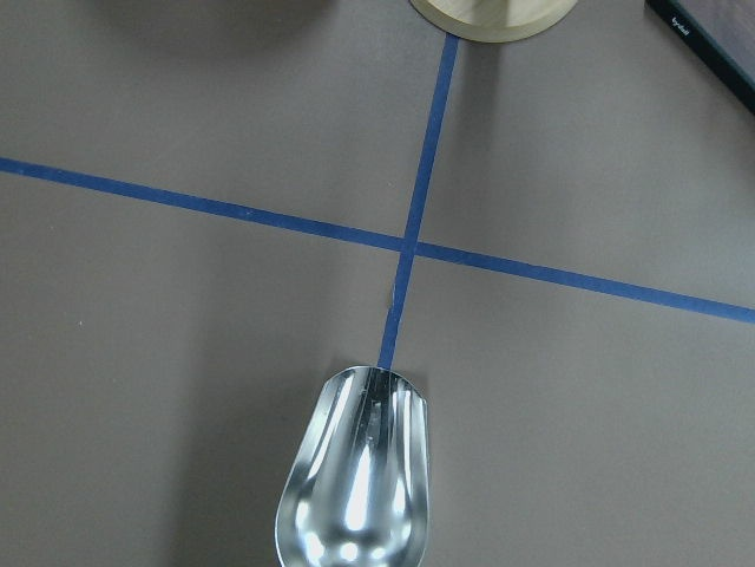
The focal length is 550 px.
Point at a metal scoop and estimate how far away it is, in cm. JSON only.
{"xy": [355, 504], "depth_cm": 35.7}
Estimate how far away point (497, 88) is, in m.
0.40
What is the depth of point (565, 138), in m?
0.40
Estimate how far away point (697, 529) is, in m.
0.38
